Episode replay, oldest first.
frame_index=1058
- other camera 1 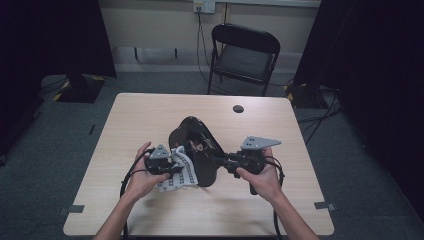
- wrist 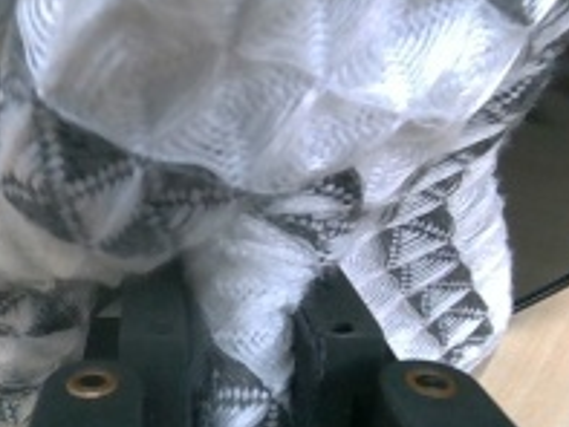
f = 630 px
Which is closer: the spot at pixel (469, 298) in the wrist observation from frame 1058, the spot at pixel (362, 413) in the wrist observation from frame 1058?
the spot at pixel (362, 413) in the wrist observation from frame 1058
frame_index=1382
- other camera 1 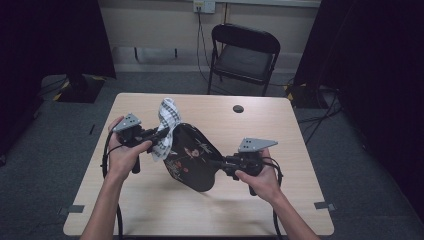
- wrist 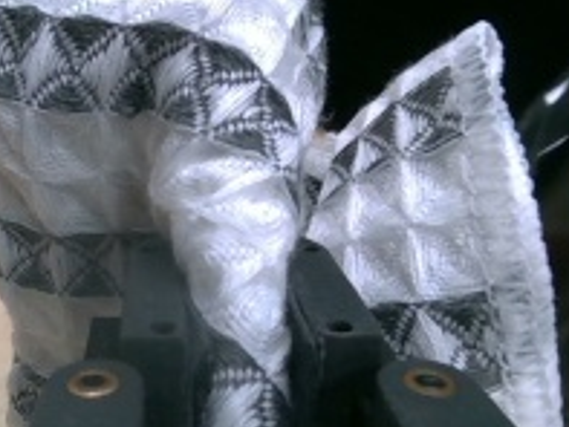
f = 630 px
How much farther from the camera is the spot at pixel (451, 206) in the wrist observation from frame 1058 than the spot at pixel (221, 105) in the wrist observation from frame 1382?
0.024 meters
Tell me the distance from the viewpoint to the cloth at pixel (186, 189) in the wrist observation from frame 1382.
approx. 0.085 meters
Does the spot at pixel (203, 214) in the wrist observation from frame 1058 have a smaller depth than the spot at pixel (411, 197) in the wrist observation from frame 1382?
yes
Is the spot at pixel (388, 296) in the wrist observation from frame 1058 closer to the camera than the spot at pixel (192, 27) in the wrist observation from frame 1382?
no
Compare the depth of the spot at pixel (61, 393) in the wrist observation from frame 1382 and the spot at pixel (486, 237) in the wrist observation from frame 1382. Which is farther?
the spot at pixel (486, 237) in the wrist observation from frame 1382
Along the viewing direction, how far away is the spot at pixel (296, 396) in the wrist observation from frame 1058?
approx. 0.084 meters
